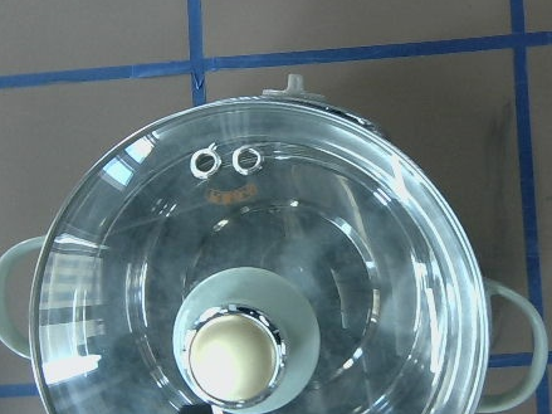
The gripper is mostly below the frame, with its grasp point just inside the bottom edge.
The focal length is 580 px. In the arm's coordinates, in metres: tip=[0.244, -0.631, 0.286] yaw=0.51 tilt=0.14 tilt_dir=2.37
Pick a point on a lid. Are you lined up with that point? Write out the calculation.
Lid: at (219, 283)
Spot straight below the gripper: (377, 298)
Gap right in the image ≈ -0.075 m
Gap up in the image ≈ 0.024 m
Image right, in the arm's axes = (cos(yaw), sin(yaw)) = (cos(0.51), sin(0.51)) = (0.873, 0.488)
Image up, in the arm's axes = (-sin(yaw), cos(yaw)) = (-0.488, 0.873)
Move = gap right * image right + gap up * image up = -0.075 * (0.873, 0.488) + 0.024 * (-0.488, 0.873) = (-0.077, -0.016) m
New position = tip + move = (0.244, -0.631) + (-0.077, -0.016) = (0.167, -0.647) m
Distance to move = sqrt((-0.077)^2 + (-0.016)^2) = 0.079 m
Lined up (within 0.02 m)? 0.079 >= 0.02, so no
